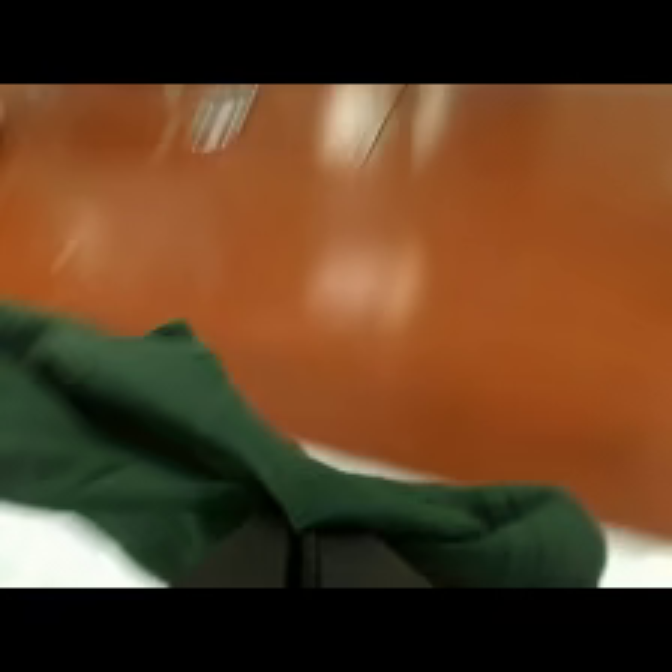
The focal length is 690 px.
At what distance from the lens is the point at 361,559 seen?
14.5 centimetres
